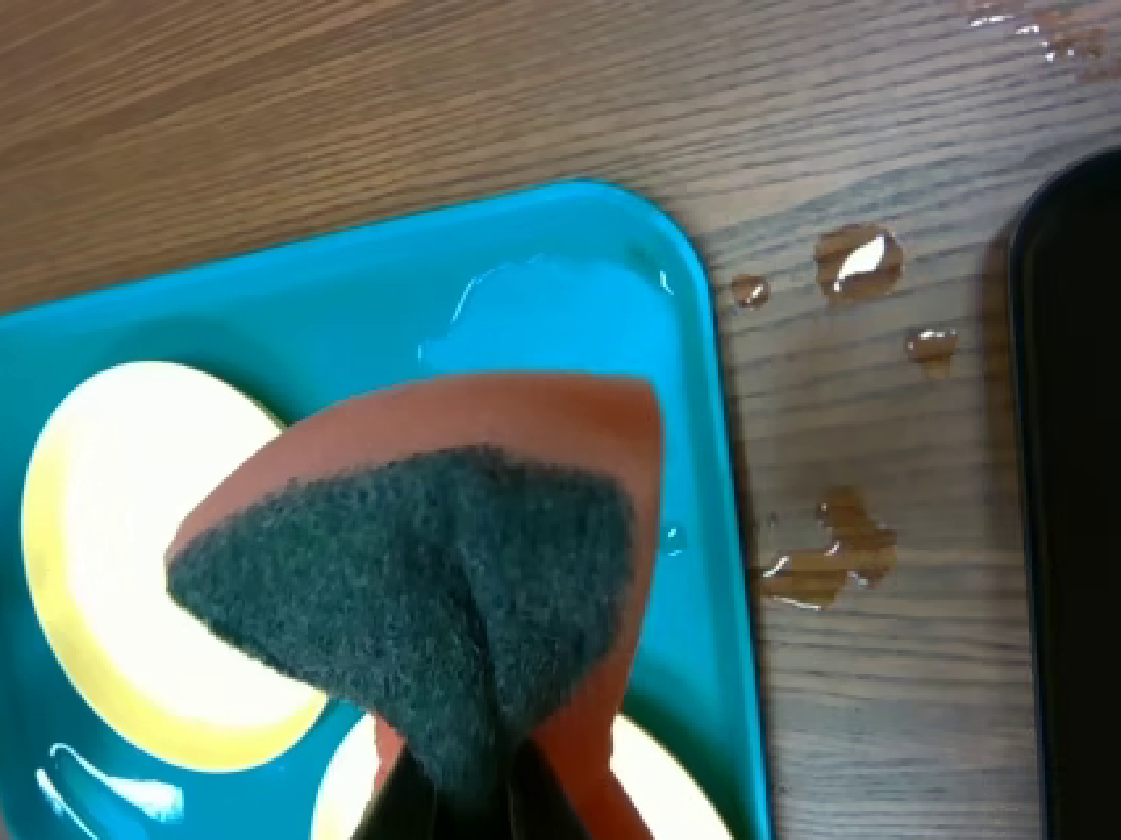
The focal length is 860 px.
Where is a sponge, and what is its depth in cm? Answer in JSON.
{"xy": [414, 580], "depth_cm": 8.8}
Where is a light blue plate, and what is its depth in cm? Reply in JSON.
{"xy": [543, 277], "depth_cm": 30.8}
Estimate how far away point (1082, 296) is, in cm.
23.9
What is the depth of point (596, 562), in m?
0.093
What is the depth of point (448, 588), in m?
0.087
